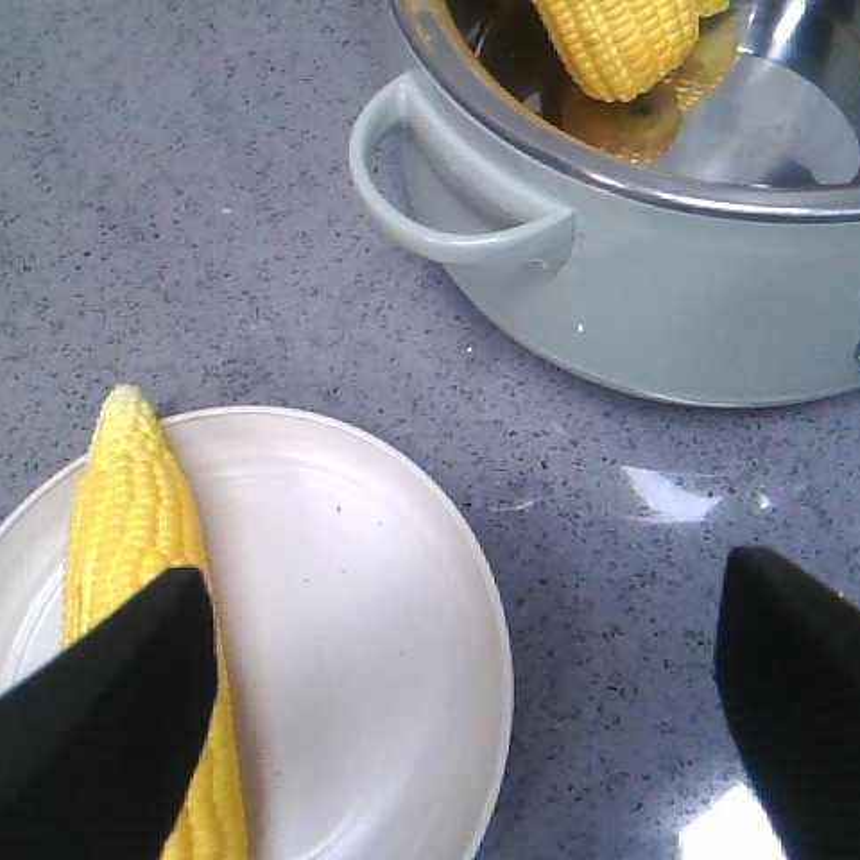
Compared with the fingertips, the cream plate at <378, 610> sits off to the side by 2.7 centimetres left.
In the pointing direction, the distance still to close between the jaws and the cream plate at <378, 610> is 16.6 centimetres.
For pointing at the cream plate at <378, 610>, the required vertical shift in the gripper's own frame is down.
